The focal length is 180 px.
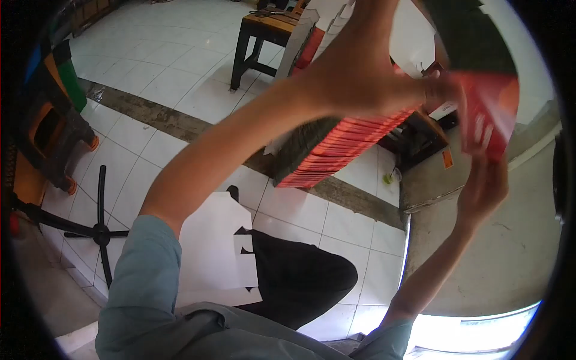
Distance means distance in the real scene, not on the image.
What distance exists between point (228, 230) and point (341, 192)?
588mm

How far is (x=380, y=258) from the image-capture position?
81.2 centimetres

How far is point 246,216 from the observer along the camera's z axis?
1.635 feet

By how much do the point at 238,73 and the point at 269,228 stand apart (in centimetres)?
76.7

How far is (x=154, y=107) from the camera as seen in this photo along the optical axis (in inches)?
27.85

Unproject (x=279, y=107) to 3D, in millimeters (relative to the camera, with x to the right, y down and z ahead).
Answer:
(-6, -54, 135)

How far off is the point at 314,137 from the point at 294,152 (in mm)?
123

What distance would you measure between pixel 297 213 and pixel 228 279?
0.398m

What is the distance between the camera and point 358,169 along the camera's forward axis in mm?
959

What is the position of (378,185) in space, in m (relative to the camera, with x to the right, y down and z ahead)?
(0.524, 0.046, 0.977)

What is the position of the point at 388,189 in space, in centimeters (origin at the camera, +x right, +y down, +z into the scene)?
(61.4, 7.5, 100.2)

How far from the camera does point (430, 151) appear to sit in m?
0.834

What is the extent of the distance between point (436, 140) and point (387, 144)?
0.394 metres

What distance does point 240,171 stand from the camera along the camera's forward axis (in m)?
0.726

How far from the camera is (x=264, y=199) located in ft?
2.414

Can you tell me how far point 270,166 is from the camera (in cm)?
77.3

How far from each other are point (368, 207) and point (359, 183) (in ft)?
0.441

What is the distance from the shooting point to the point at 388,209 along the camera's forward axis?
95.2cm
